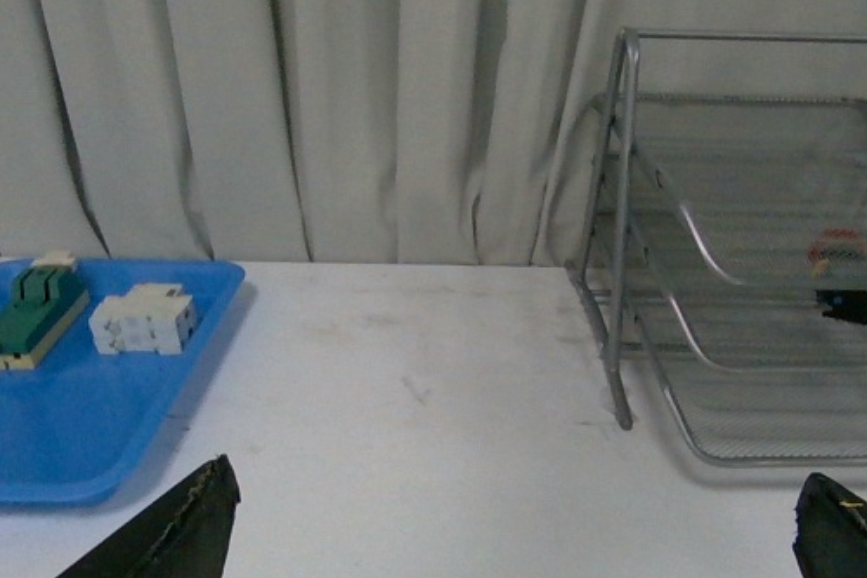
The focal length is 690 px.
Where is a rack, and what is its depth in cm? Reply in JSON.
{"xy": [626, 240], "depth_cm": 53.1}
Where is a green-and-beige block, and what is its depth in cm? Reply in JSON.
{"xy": [30, 313], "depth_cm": 59.8}
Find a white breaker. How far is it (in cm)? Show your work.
Location: (143, 320)
Edge pixels: (91, 319), (196, 319)
Apparent span = 196 - 91 = 105 px
Real span ≈ 8.5 cm
Distance from the camera = focal length · real span / apparent span = 690 · 8.5 / 105 = 55.9 cm
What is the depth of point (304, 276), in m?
0.733
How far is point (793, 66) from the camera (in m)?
0.624
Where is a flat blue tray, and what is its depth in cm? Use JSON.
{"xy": [47, 415], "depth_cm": 52.3}
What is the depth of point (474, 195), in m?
0.709
